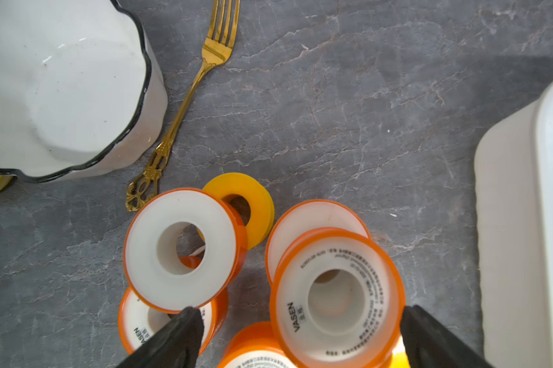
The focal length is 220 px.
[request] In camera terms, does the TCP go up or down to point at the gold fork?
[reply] Up.
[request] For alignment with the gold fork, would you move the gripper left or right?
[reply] Left.
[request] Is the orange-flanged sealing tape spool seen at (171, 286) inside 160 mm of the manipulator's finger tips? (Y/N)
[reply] Y.
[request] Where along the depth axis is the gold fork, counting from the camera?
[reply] 197 mm.
